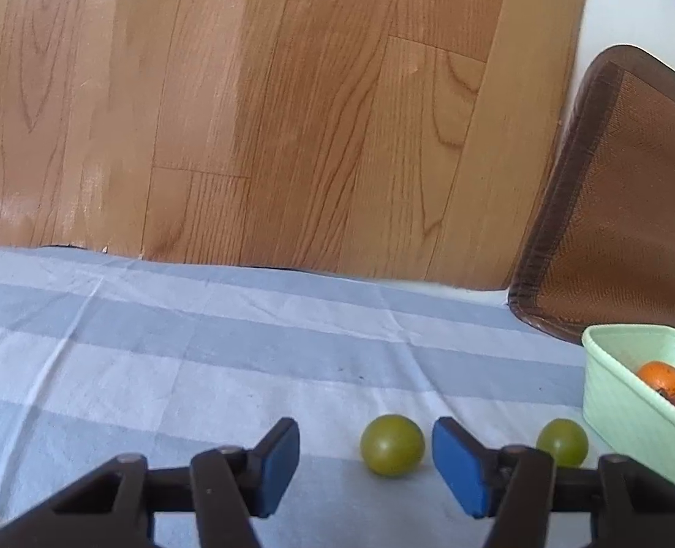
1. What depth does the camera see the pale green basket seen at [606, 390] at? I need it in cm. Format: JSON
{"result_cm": 22.9}
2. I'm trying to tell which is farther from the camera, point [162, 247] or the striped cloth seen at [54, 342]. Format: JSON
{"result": "point [162, 247]"}
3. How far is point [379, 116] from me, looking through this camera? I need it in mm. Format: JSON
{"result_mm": 373}
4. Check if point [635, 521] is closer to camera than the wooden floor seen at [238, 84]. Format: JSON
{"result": true}
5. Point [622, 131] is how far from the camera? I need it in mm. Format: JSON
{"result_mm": 370}
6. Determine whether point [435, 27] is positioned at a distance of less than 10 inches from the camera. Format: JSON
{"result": false}
